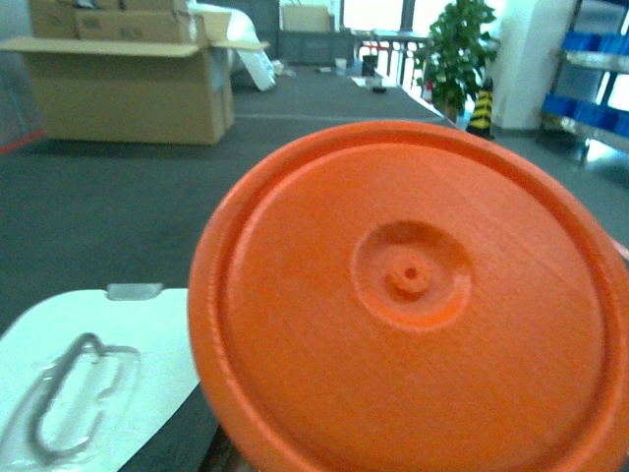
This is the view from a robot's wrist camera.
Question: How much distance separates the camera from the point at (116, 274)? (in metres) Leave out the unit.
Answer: 0.563

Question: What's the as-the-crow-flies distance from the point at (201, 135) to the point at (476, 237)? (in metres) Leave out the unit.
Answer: 1.097

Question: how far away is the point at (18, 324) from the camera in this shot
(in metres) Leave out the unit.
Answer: 0.445

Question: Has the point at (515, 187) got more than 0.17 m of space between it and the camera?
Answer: no

